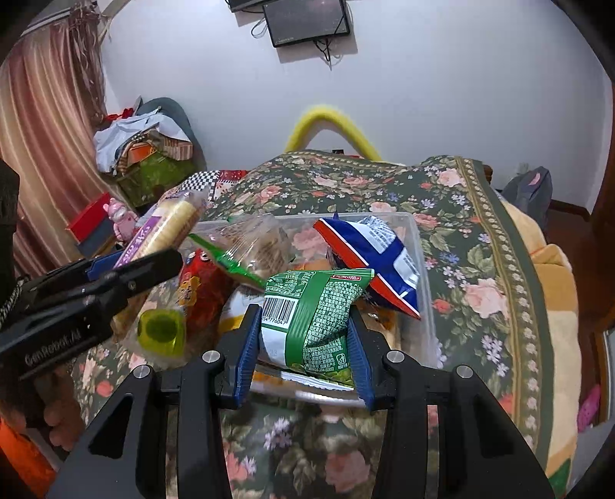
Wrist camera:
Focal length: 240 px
| depth reading for the bin at (423, 276) | 150 millimetres |
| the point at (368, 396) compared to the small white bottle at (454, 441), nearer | Not found |
| the point at (346, 184) depth | 483 millimetres |
| floral bedspread position in the image | (480, 269) |
